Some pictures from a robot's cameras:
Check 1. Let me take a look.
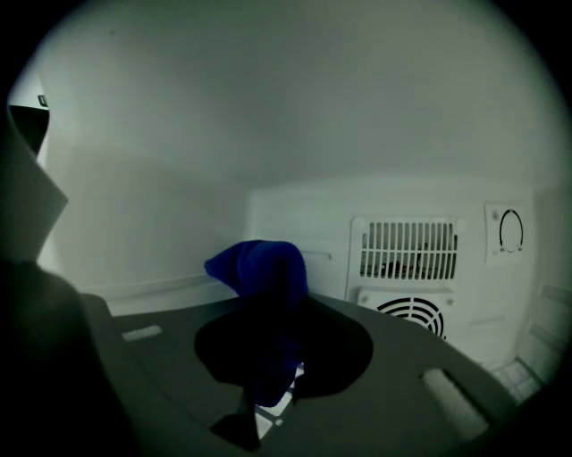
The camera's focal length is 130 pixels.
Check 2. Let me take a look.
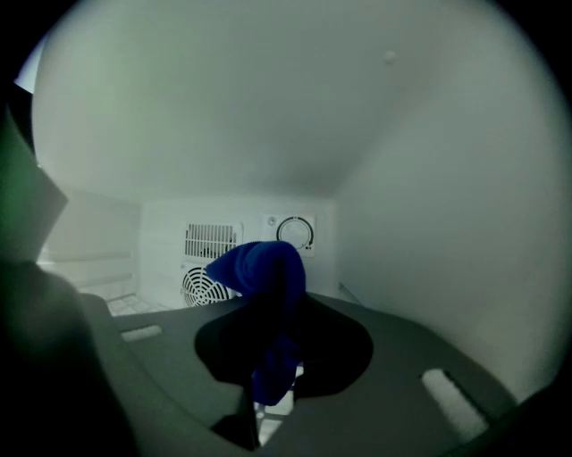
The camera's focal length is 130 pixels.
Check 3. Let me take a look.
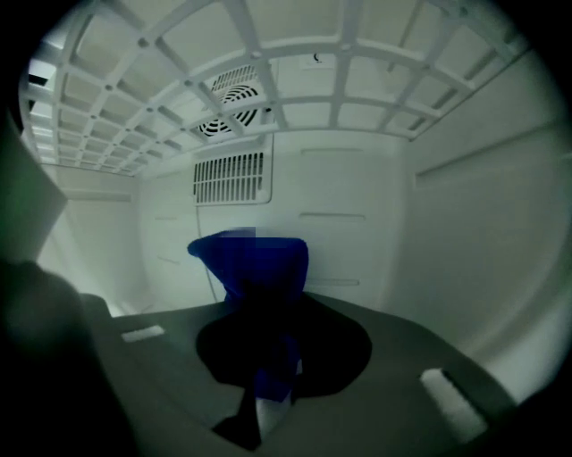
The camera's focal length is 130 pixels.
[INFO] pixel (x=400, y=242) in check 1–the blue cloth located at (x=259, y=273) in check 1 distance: 112 mm.
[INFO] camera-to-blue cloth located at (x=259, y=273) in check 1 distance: 85 mm.
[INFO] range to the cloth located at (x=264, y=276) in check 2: 87 mm.
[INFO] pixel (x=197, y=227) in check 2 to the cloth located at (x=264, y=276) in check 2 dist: 148 mm.
